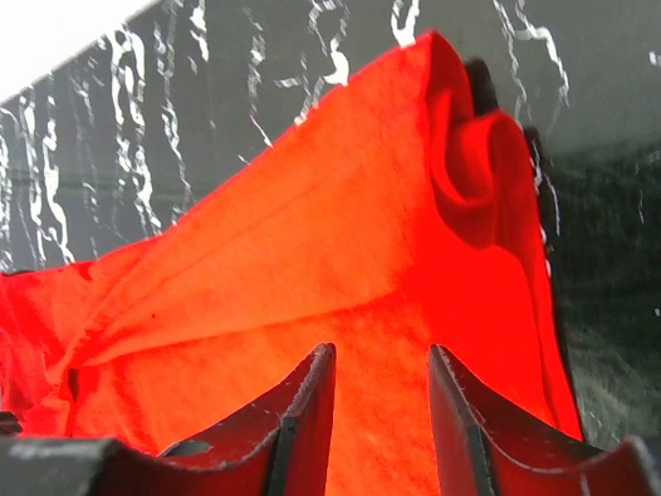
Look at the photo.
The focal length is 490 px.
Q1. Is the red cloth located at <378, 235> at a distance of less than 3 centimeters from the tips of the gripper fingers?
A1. Nope.

